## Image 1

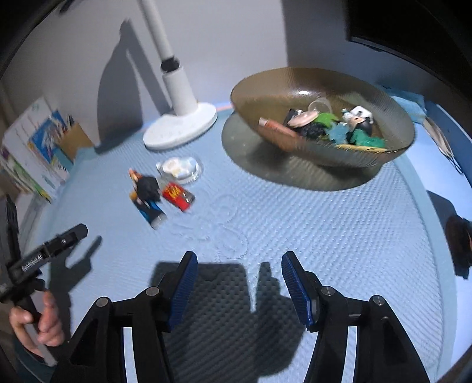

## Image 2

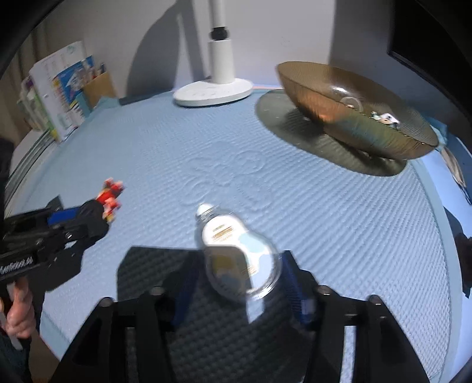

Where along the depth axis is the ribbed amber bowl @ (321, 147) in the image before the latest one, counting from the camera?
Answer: It's 13.9 cm away.
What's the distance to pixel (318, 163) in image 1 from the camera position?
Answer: Maybe 18.0 cm.
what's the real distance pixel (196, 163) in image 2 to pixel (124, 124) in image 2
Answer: My estimate is 21.9 cm.
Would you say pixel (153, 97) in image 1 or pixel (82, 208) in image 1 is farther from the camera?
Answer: Pixel (153, 97) in image 1, I'd say.
